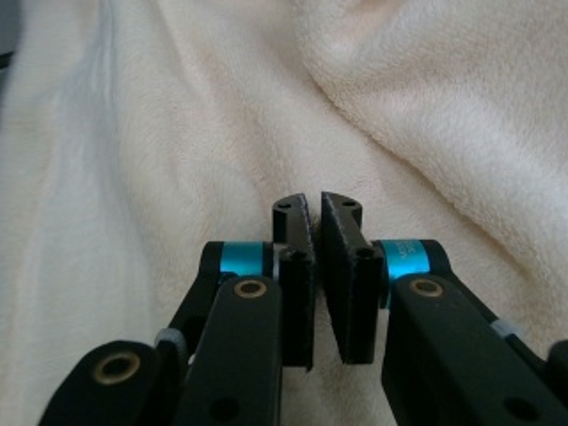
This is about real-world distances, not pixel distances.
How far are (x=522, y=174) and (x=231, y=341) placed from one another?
0.387 feet

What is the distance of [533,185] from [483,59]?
2.25 inches

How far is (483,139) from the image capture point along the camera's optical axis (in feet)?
0.456

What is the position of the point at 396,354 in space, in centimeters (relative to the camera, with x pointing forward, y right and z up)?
(7.0, 2.0, -2.5)

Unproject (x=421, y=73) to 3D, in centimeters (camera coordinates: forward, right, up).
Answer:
(15.6, 5.5, 5.6)

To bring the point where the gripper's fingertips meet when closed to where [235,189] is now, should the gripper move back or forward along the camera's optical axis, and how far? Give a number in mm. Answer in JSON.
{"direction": "forward", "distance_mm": 38}

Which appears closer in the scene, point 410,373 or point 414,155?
point 410,373

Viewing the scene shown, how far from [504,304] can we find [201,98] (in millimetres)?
141

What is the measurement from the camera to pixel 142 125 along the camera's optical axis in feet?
0.530

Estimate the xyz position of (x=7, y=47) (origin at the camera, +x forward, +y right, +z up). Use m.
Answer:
(1.294, -0.954, 0.574)

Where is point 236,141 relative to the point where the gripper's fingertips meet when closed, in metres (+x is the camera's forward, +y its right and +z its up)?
(0.052, -0.026, 0.037)

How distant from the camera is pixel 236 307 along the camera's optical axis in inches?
2.54

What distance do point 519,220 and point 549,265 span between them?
0.016m

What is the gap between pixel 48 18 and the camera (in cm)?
22.1

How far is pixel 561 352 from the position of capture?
55mm

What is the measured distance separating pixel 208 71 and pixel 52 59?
0.095 meters

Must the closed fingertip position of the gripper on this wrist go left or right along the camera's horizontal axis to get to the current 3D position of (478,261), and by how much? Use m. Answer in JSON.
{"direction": "right", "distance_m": 0.054}

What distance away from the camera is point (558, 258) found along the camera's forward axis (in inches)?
4.53

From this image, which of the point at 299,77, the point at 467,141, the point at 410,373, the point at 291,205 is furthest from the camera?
the point at 299,77

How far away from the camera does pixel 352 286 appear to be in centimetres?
7.8

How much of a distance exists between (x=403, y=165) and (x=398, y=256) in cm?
7.1

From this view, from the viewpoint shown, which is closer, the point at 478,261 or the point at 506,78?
the point at 478,261

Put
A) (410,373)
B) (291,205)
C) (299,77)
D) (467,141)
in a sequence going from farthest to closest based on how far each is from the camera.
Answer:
(299,77) → (467,141) → (291,205) → (410,373)

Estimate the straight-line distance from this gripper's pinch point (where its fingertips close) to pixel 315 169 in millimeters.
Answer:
45

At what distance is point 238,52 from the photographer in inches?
7.17

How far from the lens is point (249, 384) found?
50mm
